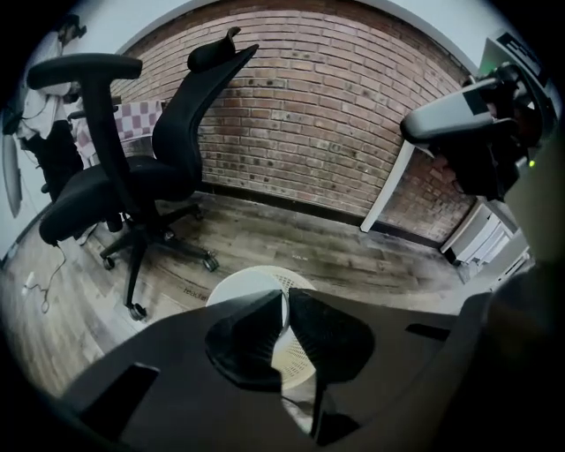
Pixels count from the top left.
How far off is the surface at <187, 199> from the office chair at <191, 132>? 72.7 cm
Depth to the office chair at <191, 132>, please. 32.5 cm
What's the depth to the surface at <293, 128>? 64.8 cm
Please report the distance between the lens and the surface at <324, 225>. 90.9 cm
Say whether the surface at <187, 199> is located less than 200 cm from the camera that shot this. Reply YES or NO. YES
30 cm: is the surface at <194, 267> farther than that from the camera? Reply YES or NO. YES
